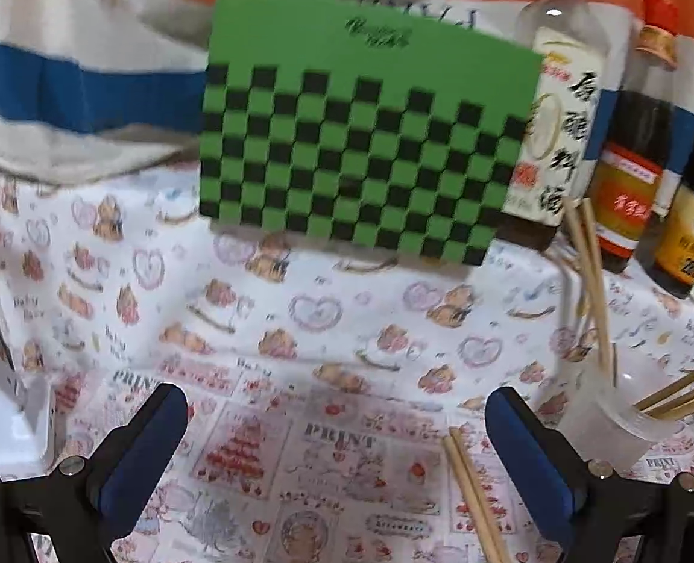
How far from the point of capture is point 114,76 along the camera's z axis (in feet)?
0.648

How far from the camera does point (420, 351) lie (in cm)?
27.7

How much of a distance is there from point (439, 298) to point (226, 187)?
0.518ft

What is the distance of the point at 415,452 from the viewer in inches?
10.07

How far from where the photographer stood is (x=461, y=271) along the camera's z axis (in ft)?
0.789

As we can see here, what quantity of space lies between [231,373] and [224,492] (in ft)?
0.366

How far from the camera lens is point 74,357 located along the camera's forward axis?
308mm

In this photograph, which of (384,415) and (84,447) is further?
(384,415)

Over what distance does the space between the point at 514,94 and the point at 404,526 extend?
261 mm

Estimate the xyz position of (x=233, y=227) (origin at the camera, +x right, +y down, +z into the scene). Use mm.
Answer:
(-73, -35, 229)

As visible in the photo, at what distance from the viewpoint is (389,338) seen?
0.271 metres

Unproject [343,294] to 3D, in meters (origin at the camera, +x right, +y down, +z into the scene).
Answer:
(-0.002, 0.009, 0.251)

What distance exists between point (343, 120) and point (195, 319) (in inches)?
7.35

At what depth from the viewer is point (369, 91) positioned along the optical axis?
6.48 inches

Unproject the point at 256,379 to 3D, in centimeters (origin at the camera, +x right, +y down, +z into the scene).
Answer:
(-7.4, 8.1, 29.2)

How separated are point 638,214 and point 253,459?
1.153 feet

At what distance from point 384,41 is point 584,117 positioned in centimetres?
15.9

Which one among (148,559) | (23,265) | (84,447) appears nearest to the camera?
(148,559)

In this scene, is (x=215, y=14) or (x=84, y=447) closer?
(x=215, y=14)

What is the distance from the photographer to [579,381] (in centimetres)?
26.7

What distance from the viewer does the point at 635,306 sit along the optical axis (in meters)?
0.244

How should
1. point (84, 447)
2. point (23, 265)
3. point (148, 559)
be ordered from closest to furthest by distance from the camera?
point (148, 559)
point (84, 447)
point (23, 265)
